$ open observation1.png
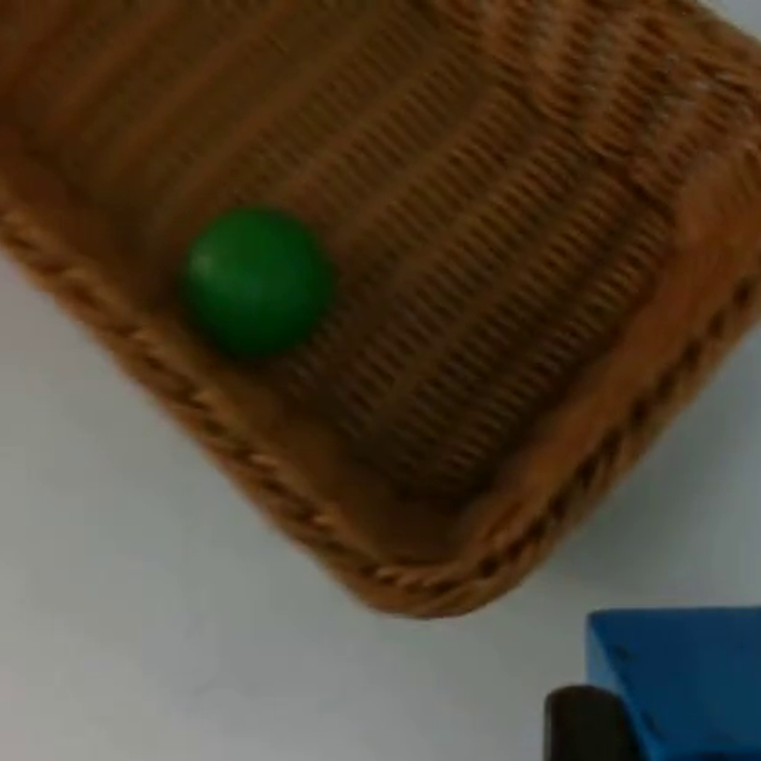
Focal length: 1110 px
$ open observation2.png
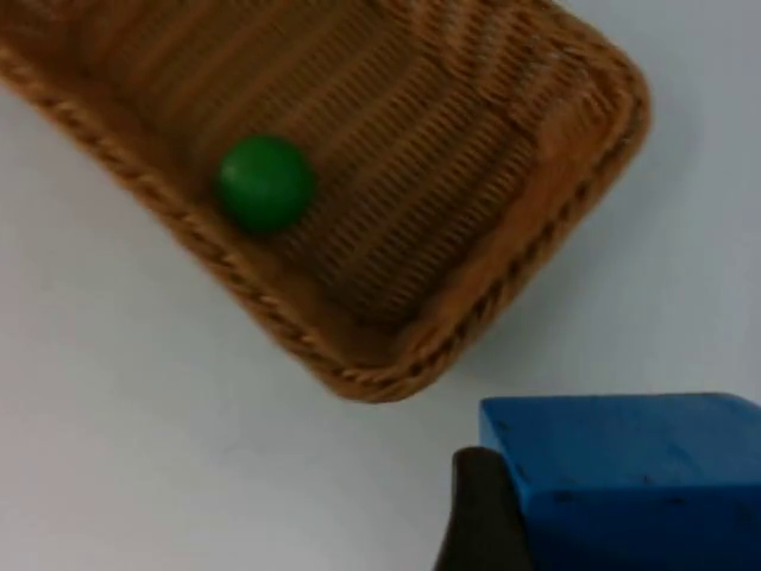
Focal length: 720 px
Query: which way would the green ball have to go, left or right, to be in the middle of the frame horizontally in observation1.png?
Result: Right
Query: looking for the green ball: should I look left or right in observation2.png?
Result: Left
